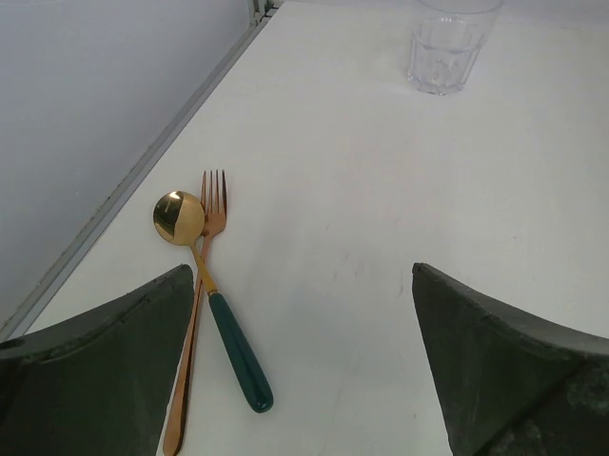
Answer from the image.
Identify whichever of the spot at (x=541, y=155) and the spot at (x=126, y=250) lies farther from the camera. Answer: The spot at (x=541, y=155)
Identify whichever of the spot at (x=236, y=156) and the spot at (x=513, y=359) lies farther from the camera. Answer: The spot at (x=236, y=156)
Identify whichever of the spot at (x=310, y=409) and the spot at (x=442, y=73) lies farther from the camera. Answer: The spot at (x=442, y=73)
How far does the spot at (x=48, y=359) lie from the point of view of this shot? A rough figure will do. Spell it out. Answer: Seven centimetres
Tell me how far it is between the spot at (x=48, y=359) and the spot at (x=126, y=250). A rough figure will do. Spell it out. Answer: Twenty-five centimetres
How far from the spot at (x=236, y=156) is the spot at (x=310, y=409)? A rough figure will do. Spell it out. Answer: Twenty-four centimetres
Any idea how far the spot at (x=513, y=359) is from the spot at (x=541, y=155)? A rough figure will do. Spell it out. Answer: Thirty-three centimetres
